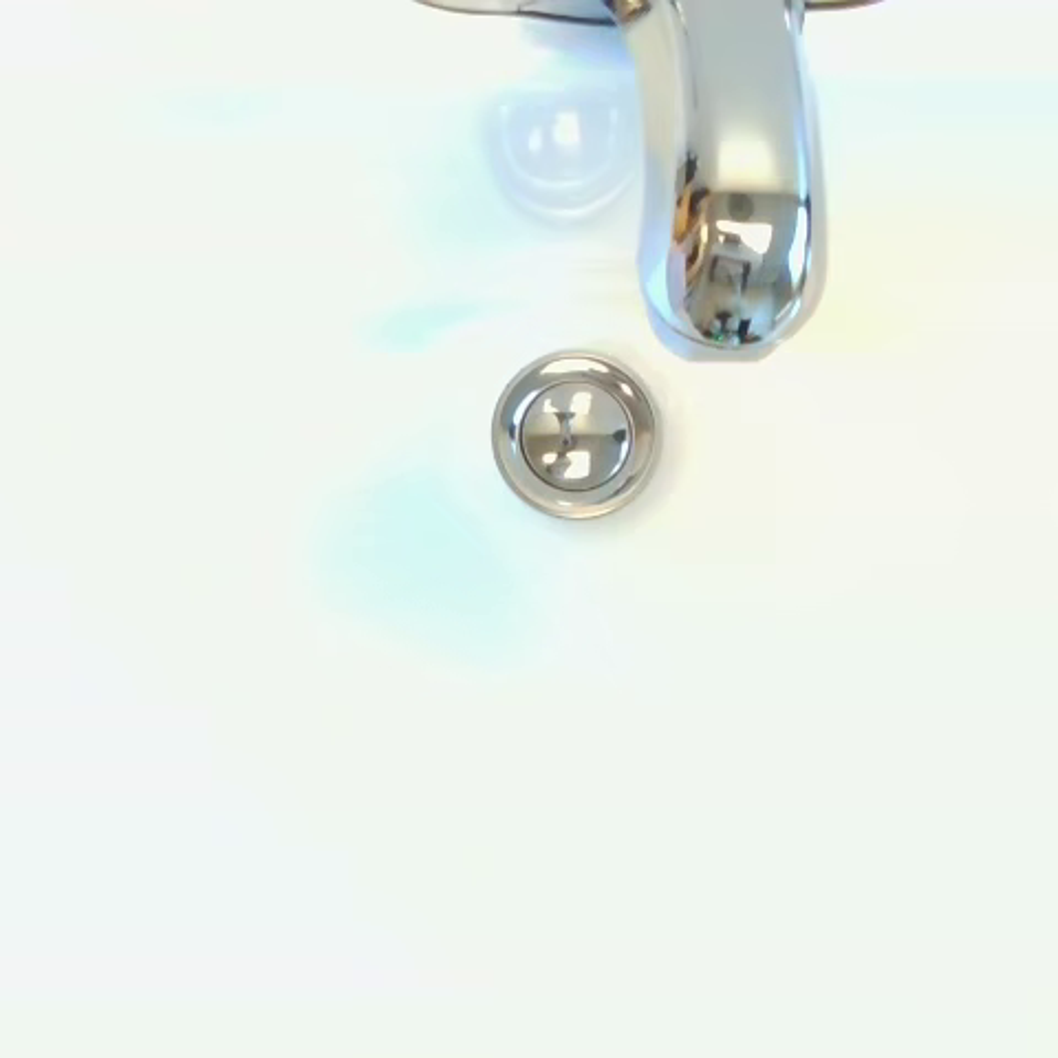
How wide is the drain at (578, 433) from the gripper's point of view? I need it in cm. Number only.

5.7

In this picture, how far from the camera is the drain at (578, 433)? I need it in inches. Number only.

18.0

